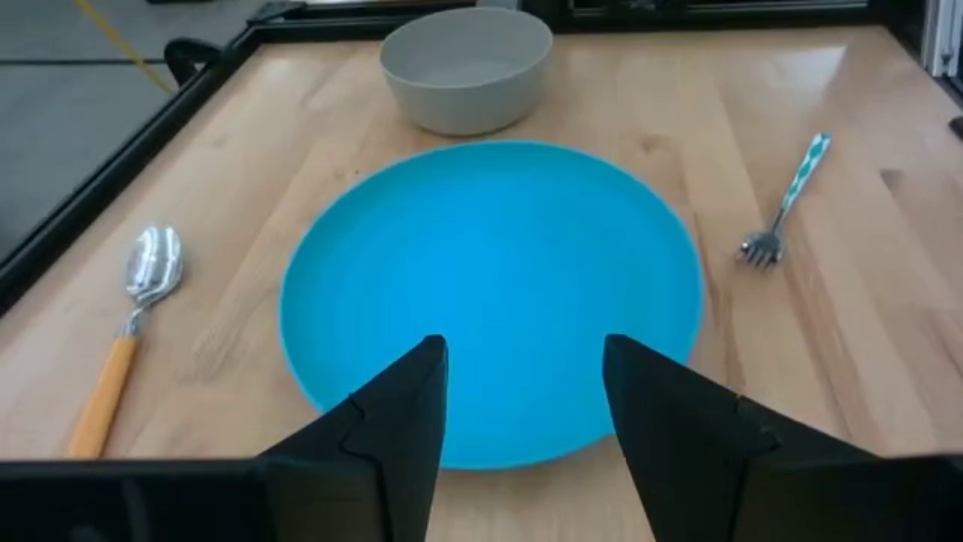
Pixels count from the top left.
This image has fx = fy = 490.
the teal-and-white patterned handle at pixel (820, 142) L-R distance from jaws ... Right: 25.4 cm
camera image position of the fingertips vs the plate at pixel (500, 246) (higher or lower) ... Lower
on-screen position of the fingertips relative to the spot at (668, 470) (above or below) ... Above
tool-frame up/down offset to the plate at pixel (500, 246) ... Down: 4.1 cm
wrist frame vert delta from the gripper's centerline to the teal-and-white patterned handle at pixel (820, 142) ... Up: 2.4 cm
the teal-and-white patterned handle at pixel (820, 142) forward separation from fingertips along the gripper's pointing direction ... 29.9 cm
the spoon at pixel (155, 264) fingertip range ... 34.7 cm
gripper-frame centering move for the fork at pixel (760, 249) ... Right: 17.1 cm, down: 3.7 cm
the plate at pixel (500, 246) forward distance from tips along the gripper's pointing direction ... 22.9 cm
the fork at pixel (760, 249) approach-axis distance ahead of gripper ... 21.0 cm
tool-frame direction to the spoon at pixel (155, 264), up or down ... Down
